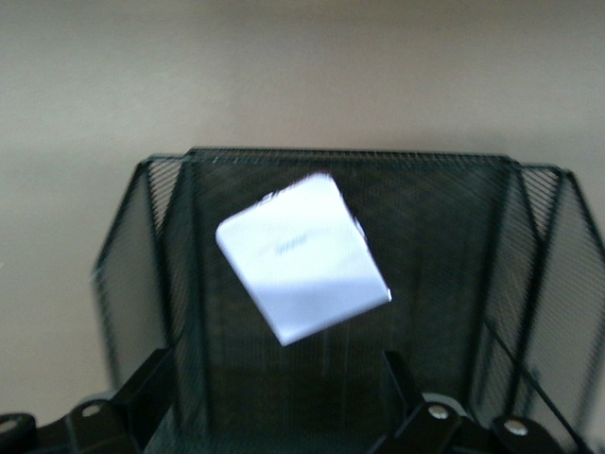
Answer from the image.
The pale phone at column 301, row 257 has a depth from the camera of 20.9 centimeters.
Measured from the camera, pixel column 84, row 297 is 32.4 centimeters away.
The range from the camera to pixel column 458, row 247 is 29.3 centimeters.
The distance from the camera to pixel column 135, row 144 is 28.5 centimeters.
